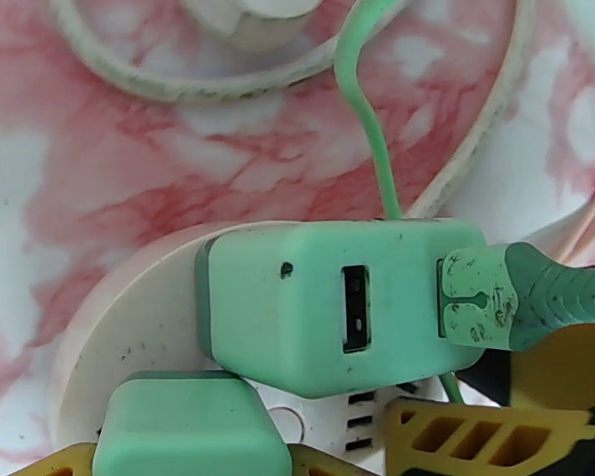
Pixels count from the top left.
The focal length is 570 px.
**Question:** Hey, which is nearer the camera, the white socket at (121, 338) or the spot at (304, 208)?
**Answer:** The white socket at (121, 338)

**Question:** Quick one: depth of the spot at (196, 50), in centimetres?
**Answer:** 14.9 cm

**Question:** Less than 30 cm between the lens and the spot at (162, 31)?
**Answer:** Yes

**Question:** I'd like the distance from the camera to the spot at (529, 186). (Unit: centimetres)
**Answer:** 18.4 cm

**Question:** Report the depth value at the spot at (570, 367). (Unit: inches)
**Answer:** 4.8 in

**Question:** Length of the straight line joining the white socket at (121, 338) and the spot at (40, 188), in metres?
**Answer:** 0.061 m

